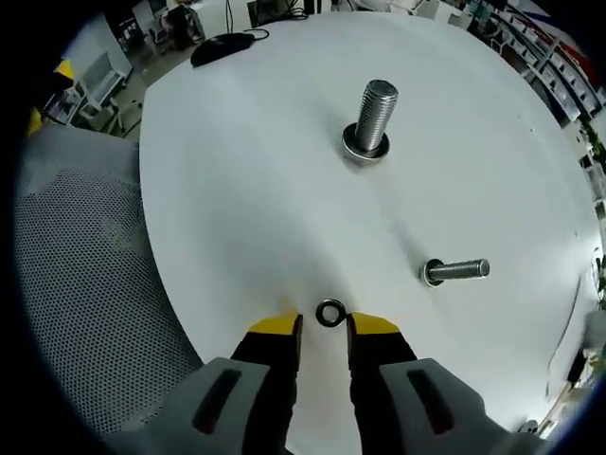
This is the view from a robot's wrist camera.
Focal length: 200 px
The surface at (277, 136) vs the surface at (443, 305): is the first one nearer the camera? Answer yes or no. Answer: no
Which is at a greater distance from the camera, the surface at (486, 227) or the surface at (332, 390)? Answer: the surface at (486, 227)
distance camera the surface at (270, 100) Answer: 6.8 inches
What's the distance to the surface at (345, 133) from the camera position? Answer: 5.3 inches
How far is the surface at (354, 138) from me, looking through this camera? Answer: 5.2 inches
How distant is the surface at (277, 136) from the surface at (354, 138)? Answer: 2.7 inches
